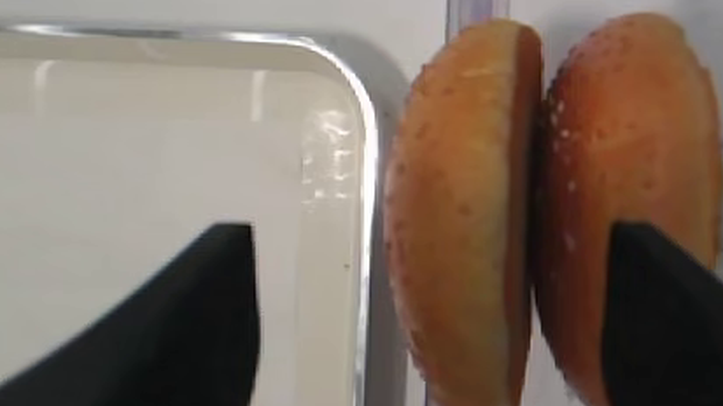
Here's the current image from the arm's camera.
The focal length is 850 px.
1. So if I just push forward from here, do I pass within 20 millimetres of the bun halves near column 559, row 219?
no
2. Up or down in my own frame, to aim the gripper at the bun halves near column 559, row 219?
down
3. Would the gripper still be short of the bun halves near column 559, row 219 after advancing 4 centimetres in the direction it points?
yes
